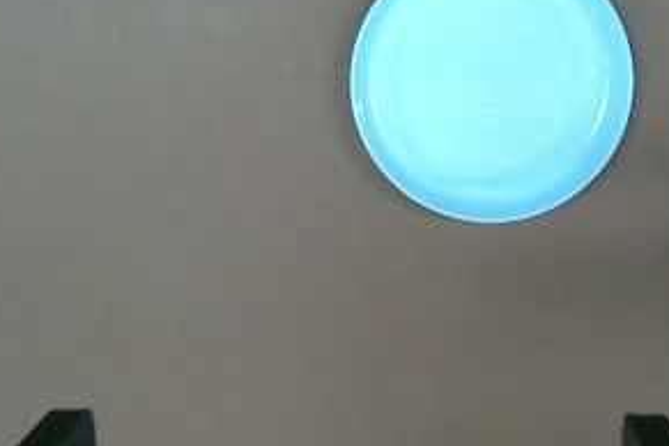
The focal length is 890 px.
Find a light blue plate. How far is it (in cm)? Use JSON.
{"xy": [490, 60], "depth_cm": 60.0}
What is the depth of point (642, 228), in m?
0.614
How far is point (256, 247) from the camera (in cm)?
61.5
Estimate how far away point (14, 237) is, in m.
0.616
